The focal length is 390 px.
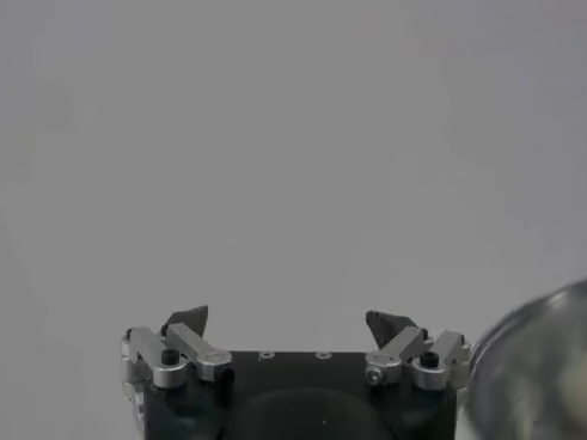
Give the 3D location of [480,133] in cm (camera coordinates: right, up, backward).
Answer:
(25.2, 11.7, -55.0)

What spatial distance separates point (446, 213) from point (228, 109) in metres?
0.329

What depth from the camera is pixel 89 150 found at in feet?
1.640

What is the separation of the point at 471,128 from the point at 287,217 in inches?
10.91

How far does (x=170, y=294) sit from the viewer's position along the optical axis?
52.4 cm

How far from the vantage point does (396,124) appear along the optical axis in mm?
543

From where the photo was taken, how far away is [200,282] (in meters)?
0.534

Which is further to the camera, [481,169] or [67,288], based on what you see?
[481,169]

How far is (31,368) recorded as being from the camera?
0.498 m

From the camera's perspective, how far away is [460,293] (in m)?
0.557

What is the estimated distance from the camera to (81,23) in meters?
0.494

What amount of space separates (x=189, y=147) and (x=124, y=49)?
153 millimetres

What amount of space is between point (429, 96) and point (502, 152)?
0.127m

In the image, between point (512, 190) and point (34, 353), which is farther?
point (512, 190)

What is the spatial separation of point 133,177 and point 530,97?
1.794 feet

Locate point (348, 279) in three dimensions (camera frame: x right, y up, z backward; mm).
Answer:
(74, -81, -546)

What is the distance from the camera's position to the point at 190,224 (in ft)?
1.737

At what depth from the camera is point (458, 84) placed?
0.544 m

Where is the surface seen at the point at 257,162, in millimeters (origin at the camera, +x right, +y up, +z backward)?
(-50, 79, -537)

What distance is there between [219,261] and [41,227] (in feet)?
0.780
